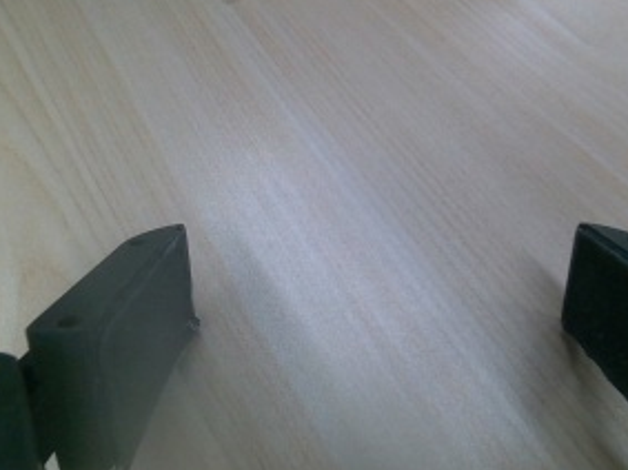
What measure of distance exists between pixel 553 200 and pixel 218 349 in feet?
0.276

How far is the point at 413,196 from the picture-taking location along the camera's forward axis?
115mm

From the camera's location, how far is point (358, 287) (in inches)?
4.14

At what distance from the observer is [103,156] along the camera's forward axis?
0.126 m

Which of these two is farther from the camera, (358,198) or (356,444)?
(358,198)

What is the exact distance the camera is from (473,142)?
12.2cm

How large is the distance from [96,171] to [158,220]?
24 millimetres

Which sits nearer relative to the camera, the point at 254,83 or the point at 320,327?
the point at 320,327

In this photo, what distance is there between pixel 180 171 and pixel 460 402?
8.4 centimetres

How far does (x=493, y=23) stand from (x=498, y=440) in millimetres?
118

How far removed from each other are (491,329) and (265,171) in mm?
64

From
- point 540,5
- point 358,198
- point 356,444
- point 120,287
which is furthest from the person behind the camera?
point 540,5

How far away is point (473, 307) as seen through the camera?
0.102 metres

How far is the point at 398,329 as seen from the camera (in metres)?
0.100

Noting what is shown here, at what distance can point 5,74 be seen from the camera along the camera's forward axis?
0.143 m

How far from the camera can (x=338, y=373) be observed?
9.7 cm

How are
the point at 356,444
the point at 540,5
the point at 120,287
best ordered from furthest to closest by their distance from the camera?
the point at 540,5, the point at 356,444, the point at 120,287

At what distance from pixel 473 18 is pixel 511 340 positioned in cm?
10.0

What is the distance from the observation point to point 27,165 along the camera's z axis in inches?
4.97

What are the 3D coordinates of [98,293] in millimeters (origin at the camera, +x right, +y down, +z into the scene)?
(-29, 8, 66)

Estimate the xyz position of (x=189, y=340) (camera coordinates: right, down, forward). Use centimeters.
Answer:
(-2.5, 2.2, 10.1)

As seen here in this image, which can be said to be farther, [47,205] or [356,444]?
[47,205]

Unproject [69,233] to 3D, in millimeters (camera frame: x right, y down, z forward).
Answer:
(-57, 0, 116)
